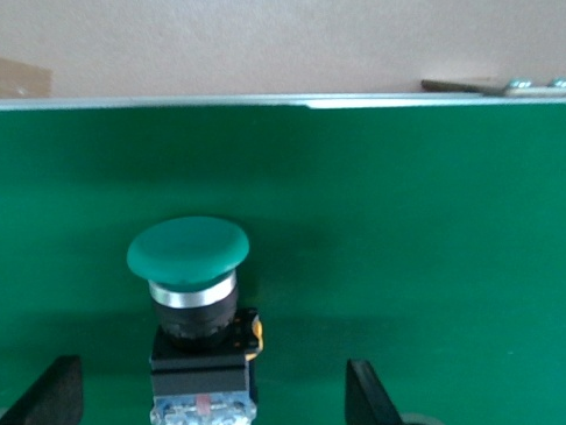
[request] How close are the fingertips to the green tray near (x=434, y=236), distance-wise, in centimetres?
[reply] ~9.2 centimetres
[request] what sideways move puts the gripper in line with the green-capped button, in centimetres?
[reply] left 0.8 centimetres
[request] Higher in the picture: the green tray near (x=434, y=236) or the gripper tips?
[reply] the green tray near (x=434, y=236)
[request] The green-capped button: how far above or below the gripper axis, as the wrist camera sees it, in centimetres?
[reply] up 4.8 centimetres
